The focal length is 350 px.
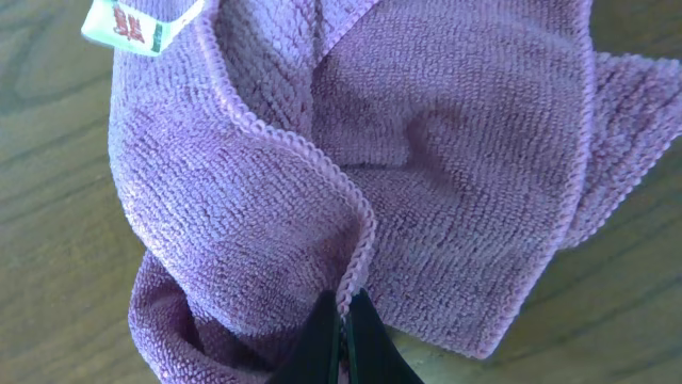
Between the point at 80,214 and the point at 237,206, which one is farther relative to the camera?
the point at 80,214

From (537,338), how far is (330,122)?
0.093 m

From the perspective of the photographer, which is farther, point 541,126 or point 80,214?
point 80,214

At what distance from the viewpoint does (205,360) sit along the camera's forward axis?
4.08 inches

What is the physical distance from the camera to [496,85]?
0.103 m

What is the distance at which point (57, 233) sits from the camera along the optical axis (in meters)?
0.155

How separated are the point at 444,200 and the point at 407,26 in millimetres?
60

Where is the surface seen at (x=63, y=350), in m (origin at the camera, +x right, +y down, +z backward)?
(-0.118, 0.069, -0.147)

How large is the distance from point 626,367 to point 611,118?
0.227ft

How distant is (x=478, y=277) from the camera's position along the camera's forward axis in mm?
97

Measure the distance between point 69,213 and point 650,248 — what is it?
0.217 metres

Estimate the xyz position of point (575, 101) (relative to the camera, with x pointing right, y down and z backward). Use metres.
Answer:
(0.066, -0.025, -0.095)

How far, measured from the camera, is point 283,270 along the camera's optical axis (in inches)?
3.92

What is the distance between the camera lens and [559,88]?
0.320ft

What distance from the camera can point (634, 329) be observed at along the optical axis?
96 mm

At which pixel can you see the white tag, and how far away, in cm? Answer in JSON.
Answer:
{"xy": [127, 25], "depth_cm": 10.1}

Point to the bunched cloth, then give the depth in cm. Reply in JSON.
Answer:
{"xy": [448, 160], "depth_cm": 10.4}

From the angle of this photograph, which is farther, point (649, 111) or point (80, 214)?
point (80, 214)

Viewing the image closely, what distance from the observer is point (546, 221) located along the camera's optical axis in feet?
0.303
